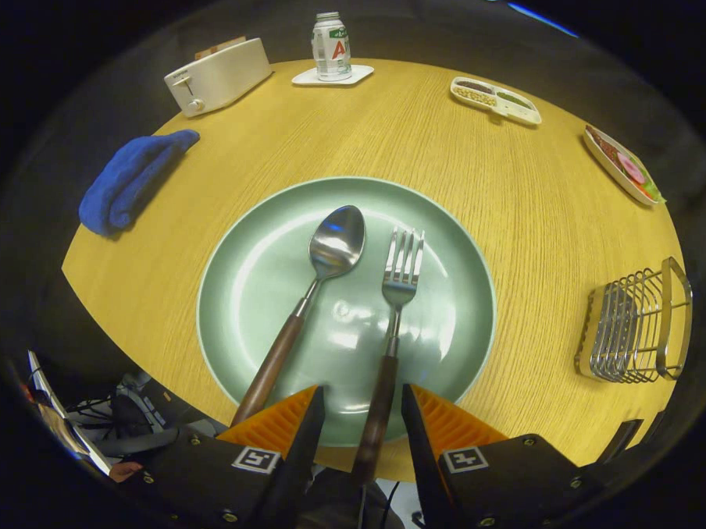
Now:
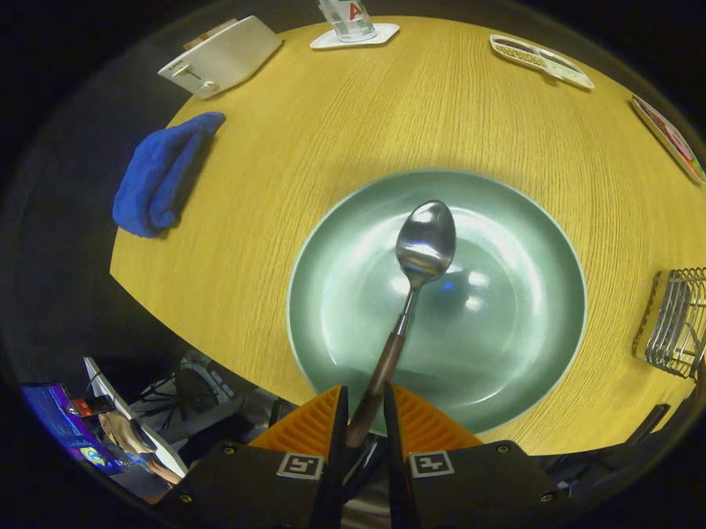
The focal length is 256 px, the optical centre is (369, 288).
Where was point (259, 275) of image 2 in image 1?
[190, 281]
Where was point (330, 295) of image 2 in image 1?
[248, 300]
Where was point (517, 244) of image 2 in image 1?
[433, 259]
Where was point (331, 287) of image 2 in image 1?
[250, 293]
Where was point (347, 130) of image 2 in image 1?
[295, 160]
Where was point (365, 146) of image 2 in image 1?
[307, 174]
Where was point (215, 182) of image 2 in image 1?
[174, 194]
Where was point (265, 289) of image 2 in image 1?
[192, 294]
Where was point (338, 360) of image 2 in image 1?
[248, 366]
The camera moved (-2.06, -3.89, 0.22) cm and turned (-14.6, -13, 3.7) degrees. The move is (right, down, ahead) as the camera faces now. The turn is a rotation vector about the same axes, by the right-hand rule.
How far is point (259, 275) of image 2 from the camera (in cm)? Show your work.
Same point in image 1: (190, 281)
Lens distortion: too large to triangulate
Estimated depth ≈ 22.3 cm
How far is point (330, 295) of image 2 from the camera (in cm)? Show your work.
Same point in image 1: (248, 300)
Lens distortion: too large to triangulate
Estimated depth ≈ 19.1 cm
